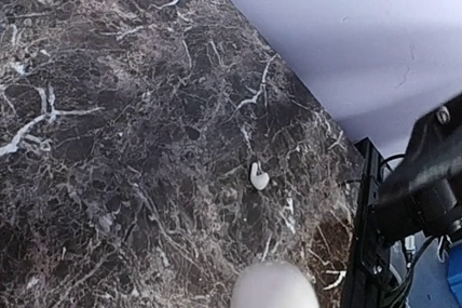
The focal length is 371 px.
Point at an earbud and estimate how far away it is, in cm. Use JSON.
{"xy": [258, 174], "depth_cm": 37.8}
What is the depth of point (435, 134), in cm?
14.0
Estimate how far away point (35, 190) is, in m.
0.204
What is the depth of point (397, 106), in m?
0.640
